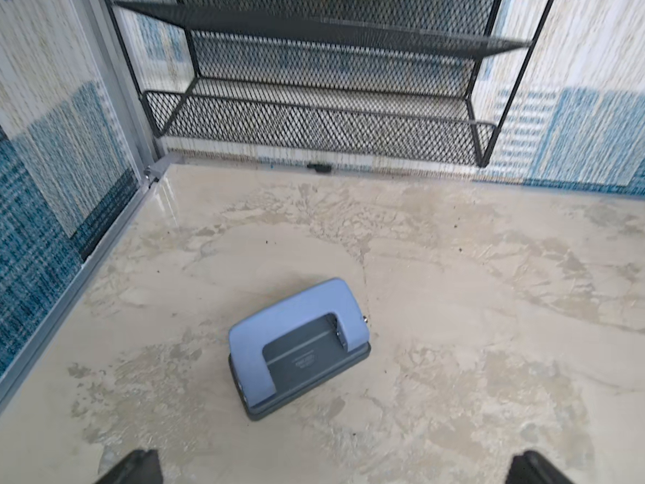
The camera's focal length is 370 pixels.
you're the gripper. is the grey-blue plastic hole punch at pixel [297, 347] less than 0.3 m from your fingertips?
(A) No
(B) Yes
(B) Yes
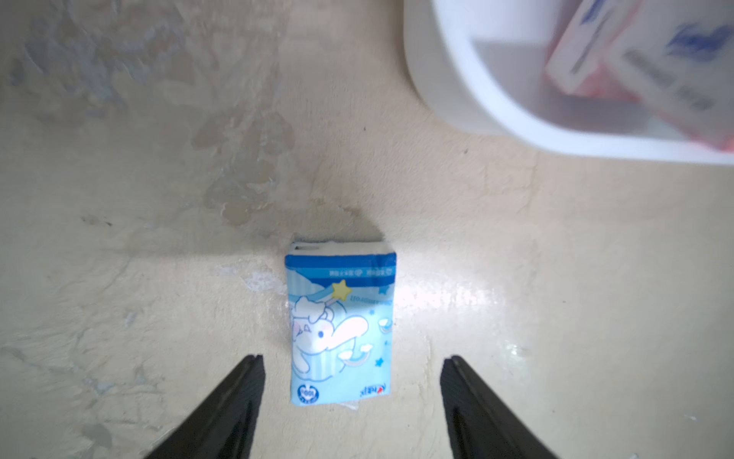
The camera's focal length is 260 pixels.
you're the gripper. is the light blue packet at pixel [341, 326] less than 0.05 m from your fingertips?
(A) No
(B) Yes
(B) Yes
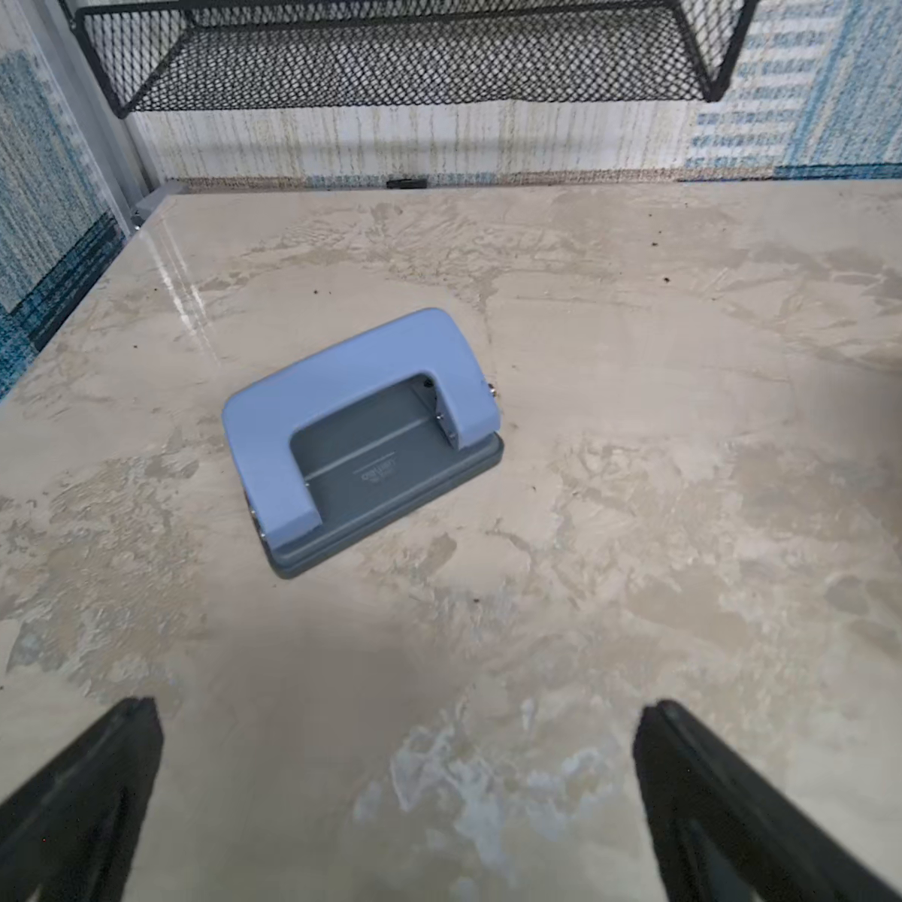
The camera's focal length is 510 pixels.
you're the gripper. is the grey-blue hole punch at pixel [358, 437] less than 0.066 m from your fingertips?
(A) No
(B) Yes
(A) No
